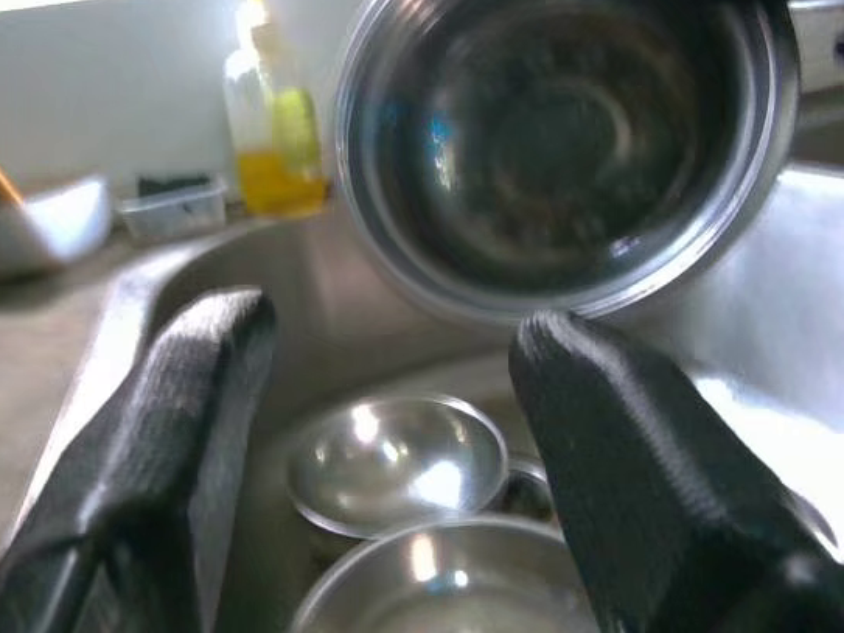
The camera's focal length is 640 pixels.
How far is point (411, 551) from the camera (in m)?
0.345
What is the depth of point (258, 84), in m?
0.499
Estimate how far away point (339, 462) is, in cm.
46.1
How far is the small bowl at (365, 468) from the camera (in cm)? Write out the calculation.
Physical size ≈ 15.0 cm
Edges: (288, 488), (500, 436)
Size in pixels = √((500 − 288)² + (488 − 436)²) = 218 px
Depth = focal length × physical size / size in pixels = 640 × 15.0 / 218 = 44.0 cm
